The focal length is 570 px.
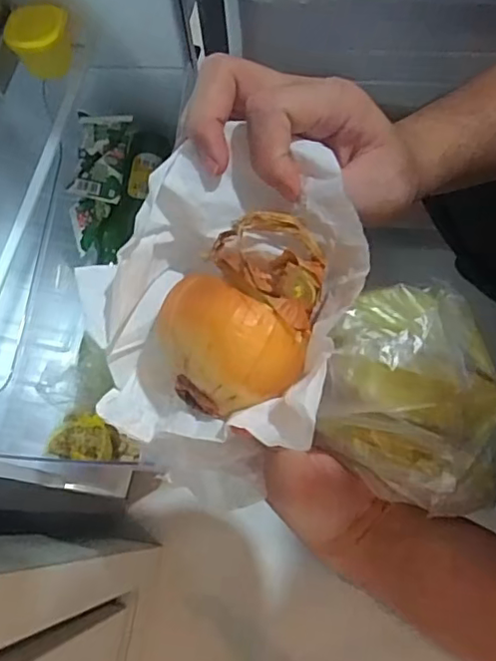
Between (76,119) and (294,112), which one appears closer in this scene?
(294,112)

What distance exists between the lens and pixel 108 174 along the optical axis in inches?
28.39

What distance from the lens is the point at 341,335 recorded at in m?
0.275

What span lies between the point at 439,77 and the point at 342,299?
49.0 cm

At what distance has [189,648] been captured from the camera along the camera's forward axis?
0.729m

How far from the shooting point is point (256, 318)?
0.254 metres

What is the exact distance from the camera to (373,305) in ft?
0.935

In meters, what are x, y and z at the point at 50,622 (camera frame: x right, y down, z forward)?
(-0.127, 0.181, 0.399)

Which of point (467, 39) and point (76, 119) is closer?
point (467, 39)

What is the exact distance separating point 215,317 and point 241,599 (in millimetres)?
596

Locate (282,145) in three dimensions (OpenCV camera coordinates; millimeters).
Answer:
(16, -87, 252)

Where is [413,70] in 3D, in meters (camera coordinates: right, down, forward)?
(0.192, -0.306, 0.628)

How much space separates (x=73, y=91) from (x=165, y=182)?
1.633 feet

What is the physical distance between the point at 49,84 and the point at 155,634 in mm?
661

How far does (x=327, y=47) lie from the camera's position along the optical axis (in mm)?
615

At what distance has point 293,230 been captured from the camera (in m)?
0.274

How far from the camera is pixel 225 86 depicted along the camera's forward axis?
0.833 ft

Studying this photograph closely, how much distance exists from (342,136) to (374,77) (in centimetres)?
44.3

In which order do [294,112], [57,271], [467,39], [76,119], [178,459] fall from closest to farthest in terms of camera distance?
[294,112], [178,459], [467,39], [76,119], [57,271]

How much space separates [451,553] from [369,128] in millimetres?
235

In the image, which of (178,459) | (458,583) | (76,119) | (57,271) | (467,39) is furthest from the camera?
(57,271)

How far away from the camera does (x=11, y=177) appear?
721 mm

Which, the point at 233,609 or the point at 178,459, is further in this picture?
the point at 233,609
